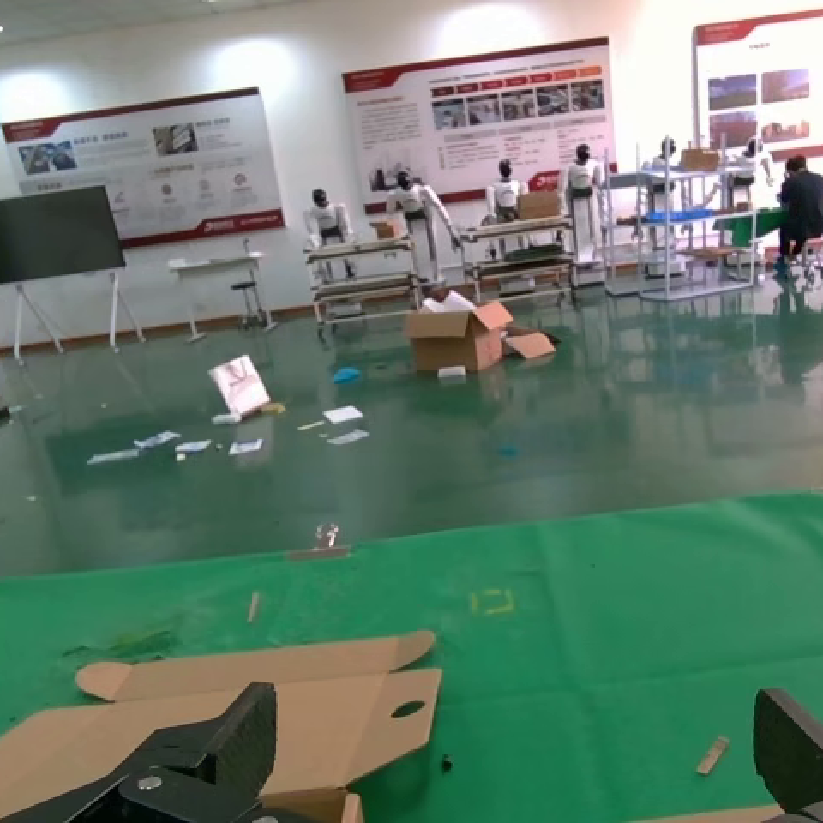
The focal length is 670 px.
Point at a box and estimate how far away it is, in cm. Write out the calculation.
Position in the image: (446, 338)
Edge pixels: (412, 345), (499, 335)
Apparent size = sqrt((499 - 412)^2 + (345 - 335)^2) = 88 px
Actual size: about 57.7 cm
Depth = focal length * actual size / apparent size = 670 * 57.7 / 88 = 439.3 cm
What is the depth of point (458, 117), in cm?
687.9
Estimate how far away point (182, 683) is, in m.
0.56
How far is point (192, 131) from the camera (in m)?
6.62
